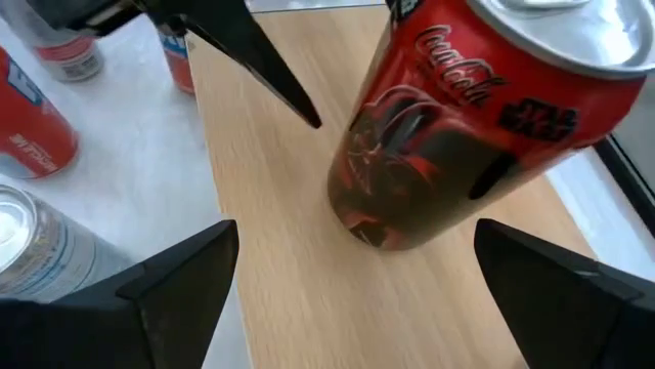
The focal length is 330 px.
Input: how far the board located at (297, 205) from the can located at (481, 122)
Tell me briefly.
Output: Approximately 10.2 cm.
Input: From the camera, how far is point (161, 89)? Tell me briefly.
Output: Looks like 35.7 cm.
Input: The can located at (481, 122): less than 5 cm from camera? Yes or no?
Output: No.
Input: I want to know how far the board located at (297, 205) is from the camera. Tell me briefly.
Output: 17.0 cm or so.
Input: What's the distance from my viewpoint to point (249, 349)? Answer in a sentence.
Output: It's roughly 14.0 cm from the lens.
